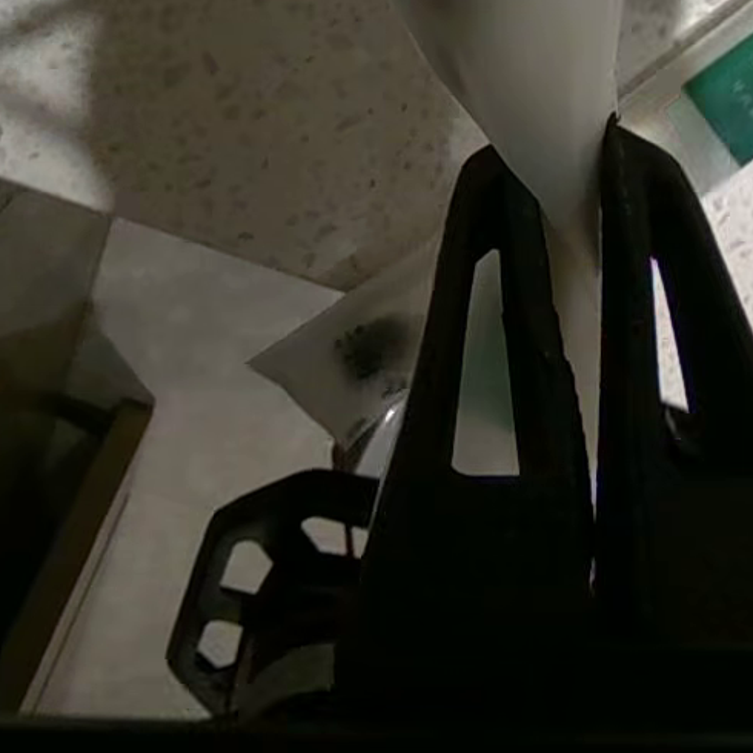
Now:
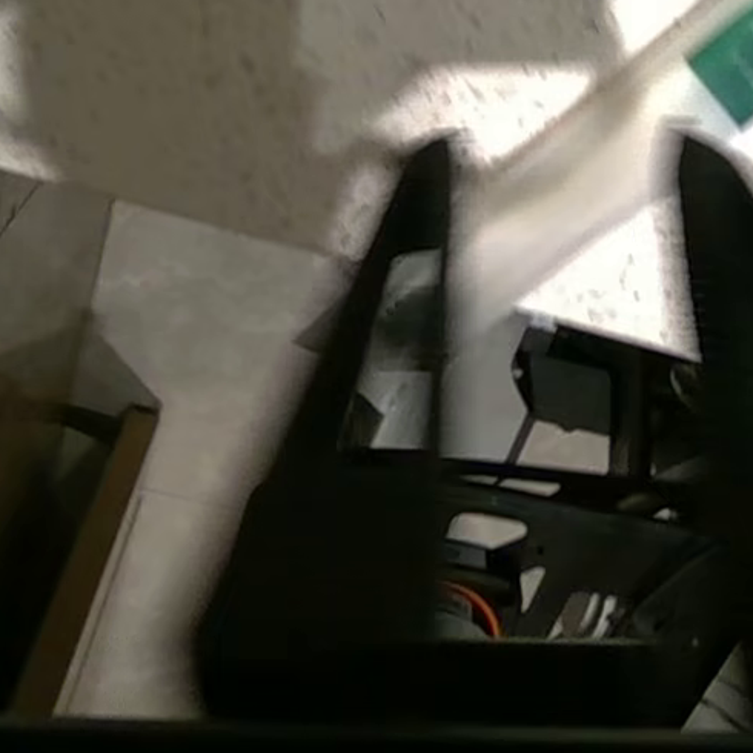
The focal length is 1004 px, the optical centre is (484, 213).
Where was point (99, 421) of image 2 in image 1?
[91, 414]
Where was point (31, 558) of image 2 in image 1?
[11, 549]
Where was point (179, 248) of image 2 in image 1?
[182, 244]
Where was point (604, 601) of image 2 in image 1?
hidden
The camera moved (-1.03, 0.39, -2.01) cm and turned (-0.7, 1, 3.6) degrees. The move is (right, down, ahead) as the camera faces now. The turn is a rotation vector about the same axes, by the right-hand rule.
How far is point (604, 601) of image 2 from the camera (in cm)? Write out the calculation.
Same point in image 1: hidden, so can't triangulate
Depth by eye ≈ 43.8 cm
